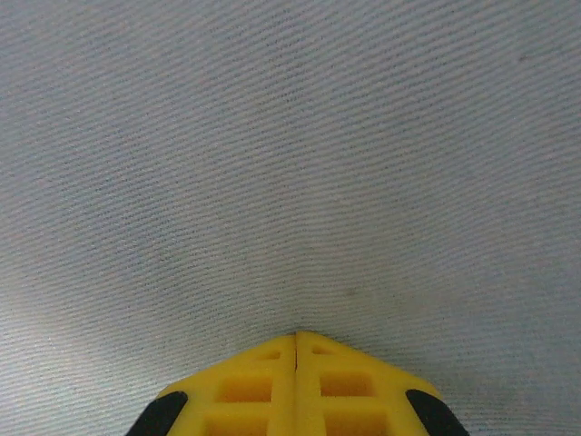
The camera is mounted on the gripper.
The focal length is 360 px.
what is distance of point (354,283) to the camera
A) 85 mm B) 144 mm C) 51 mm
A) 85 mm
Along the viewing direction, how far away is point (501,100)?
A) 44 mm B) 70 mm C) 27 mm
B) 70 mm
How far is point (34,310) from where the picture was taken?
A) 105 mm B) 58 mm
A) 105 mm
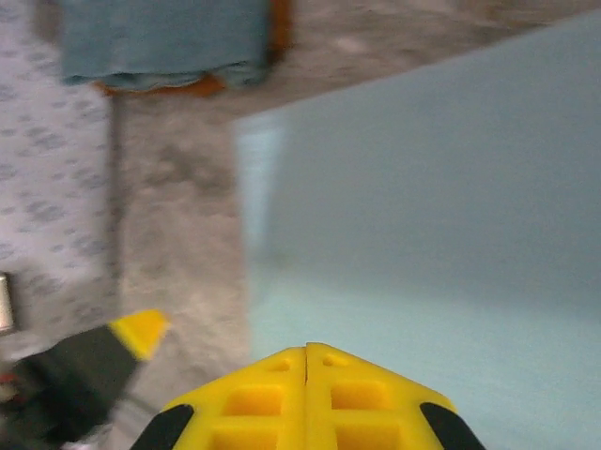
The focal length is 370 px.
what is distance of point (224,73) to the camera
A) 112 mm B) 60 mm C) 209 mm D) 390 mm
D) 390 mm
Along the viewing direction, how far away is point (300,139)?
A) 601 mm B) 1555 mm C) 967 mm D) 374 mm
D) 374 mm
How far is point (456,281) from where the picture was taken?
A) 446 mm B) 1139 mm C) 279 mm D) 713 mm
C) 279 mm
